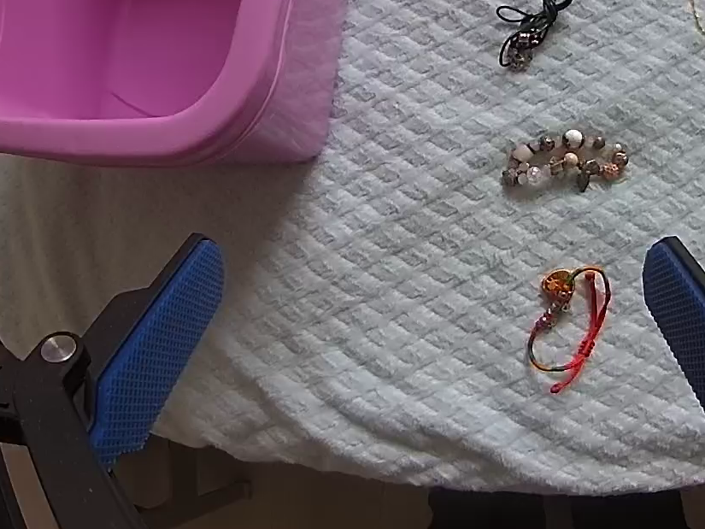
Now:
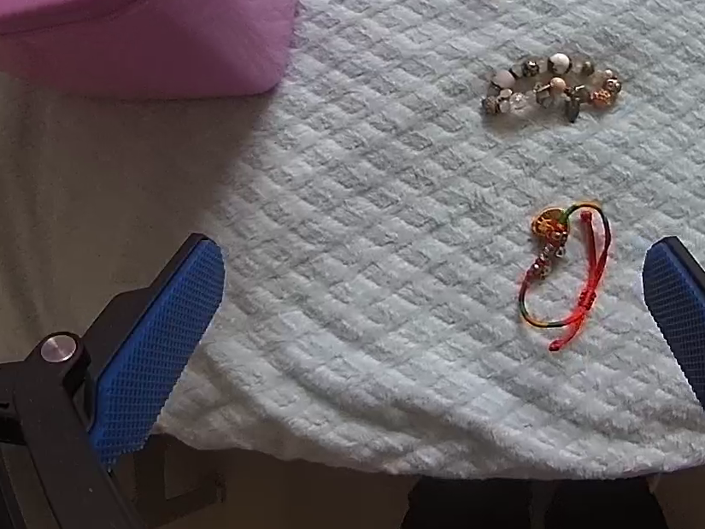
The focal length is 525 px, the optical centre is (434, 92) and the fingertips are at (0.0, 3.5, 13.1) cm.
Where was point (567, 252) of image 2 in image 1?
[572, 307]
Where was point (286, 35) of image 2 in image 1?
[326, 106]
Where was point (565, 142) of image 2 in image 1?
[575, 210]
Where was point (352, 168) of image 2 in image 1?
[387, 232]
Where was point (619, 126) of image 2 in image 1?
[624, 196]
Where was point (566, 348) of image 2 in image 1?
[567, 388]
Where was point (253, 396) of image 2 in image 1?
[298, 422]
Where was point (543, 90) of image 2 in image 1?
[557, 164]
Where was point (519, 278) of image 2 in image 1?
[529, 328]
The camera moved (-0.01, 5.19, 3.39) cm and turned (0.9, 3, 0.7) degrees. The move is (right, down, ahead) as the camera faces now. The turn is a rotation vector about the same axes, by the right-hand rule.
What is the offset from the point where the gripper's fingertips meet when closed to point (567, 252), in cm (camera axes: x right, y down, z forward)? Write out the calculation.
In image 1: (572, 307)
Lens distortion: too large to triangulate
Depth ≈ 27.8 cm
Right of the camera ≈ 7.5 cm
Down from the camera ≈ 9.0 cm
Offset = (right, down, depth) - fingertips = (7.5, 9.0, 27.8) - (0.0, 3.5, 13.1) = (7.5, 5.5, 14.7) cm
Would closing now pinch that exact spot? no
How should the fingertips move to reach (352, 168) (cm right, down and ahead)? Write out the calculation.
In image 1: (387, 232)
Lens distortion: small
Without the rotation = (387, 232) rotated by (-0.9, -3, -0.7) degrees = (361, 242)
Shift in y = 242 - 168 = 74 px
Pixels from centre = 242 - 92 = 150 px
Depth = (focal length · move down - pixels from centre · move ahead) / shift = (525 · 5.19 - 150 · 3.39) / 74 = (2724.75 - 508.5) / 74 = 2216.25 / 74 = 29.9 cm
Right of the camera = (x - centre x) · depth / focal length = (352 - 434) · 29.9 / 525 = -4.7 cm
Down from the camera = (y - centre y) · depth / focal length = (168 - 92) · 29.9 / 525 = 4.3 cm
Offset = (right, down, depth) - fingertips = (-4.7, 4.3, 29.9) - (0.0, 3.5, 13.1) = (-4.7, 0.8, 16.8) cm
Would closing now pinch that exact spot? no
